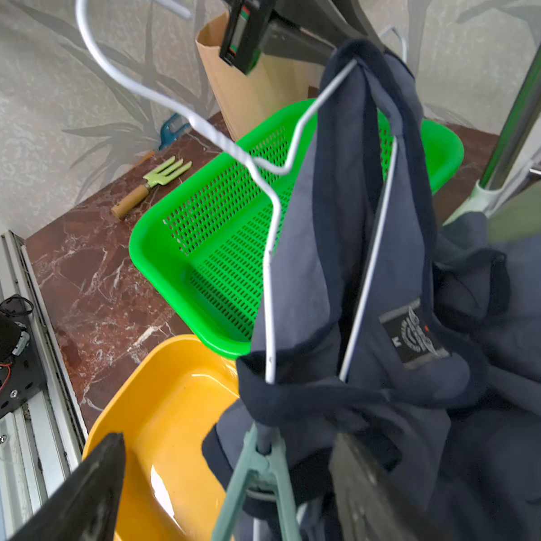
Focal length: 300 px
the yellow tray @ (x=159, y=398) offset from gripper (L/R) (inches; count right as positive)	-3.1
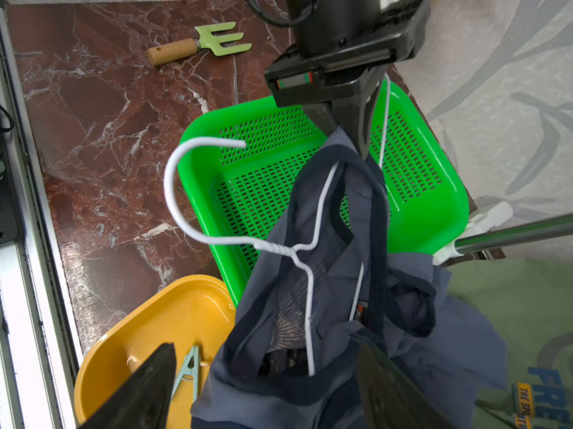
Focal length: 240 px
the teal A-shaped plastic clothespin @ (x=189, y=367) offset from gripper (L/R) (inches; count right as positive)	-3.6
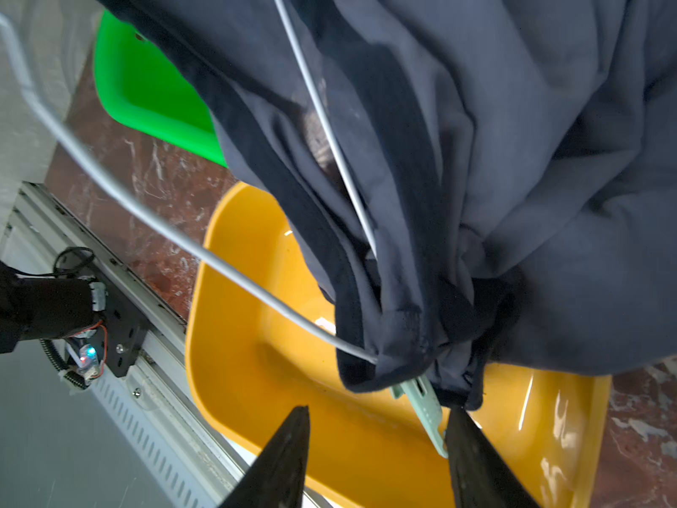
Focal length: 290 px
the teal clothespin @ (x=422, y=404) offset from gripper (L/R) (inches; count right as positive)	0.9
